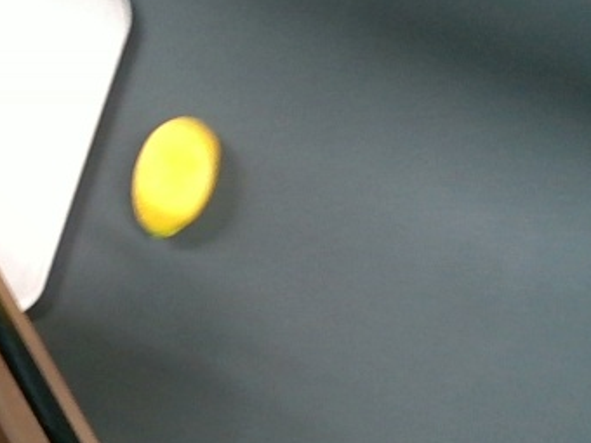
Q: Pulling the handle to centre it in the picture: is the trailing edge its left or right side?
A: left
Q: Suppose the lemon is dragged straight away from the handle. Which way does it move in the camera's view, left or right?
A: right
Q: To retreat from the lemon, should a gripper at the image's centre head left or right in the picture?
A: right
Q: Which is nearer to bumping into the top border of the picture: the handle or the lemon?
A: the lemon
